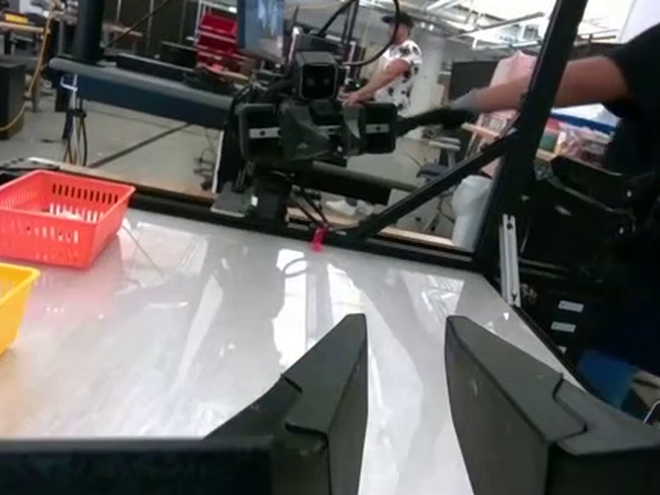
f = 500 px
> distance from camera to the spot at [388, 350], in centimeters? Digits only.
51.4
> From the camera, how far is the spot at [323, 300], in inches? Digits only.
23.3
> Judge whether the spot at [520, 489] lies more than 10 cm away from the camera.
no
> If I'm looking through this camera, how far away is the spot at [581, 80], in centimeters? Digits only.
81.2
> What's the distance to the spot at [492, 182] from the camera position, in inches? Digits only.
31.8
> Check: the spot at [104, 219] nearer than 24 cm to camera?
no
